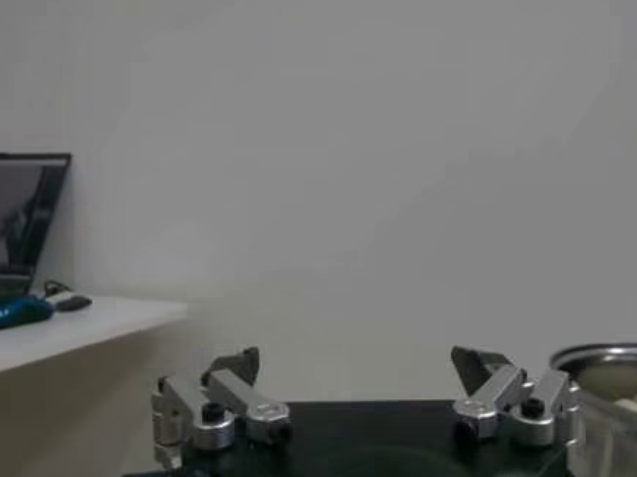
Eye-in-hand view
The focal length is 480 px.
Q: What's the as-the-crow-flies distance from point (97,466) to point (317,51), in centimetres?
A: 67.0 cm
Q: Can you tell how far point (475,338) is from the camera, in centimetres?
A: 62.7 cm
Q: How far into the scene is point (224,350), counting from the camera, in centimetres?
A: 68.0 cm
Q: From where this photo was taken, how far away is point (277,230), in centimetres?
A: 66.9 cm
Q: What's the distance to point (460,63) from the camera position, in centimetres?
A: 63.0 cm
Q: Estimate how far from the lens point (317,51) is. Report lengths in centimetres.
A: 66.2 cm
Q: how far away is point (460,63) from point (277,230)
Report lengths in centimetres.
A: 32.8 cm
